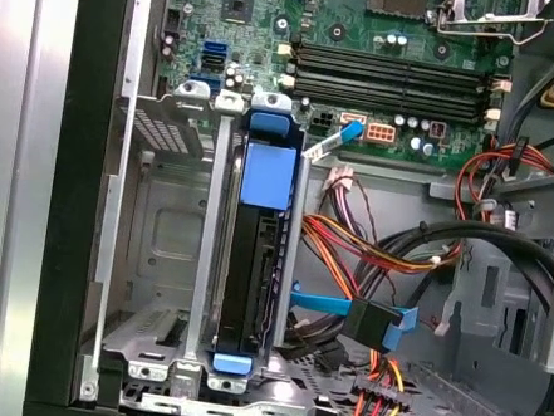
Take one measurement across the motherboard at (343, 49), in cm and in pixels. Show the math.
Actual span ≈ 24.8 cm
Edges: (164, 23), (508, 73)
Span in the image = √((508 - 164)² + (73 - 23)²) = 348 px
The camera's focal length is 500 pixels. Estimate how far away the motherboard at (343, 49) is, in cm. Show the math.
Depth = focal length × actual span / span in the image = 500 × 24.8 / 348 = 35.6 cm
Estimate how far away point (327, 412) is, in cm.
21.2
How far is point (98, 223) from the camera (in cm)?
20.3
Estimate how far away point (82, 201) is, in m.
0.200
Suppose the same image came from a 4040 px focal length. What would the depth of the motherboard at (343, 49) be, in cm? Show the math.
Depth = focal length × actual span / span in the image = 4040 × 24.8 / 348 = 287.9 cm
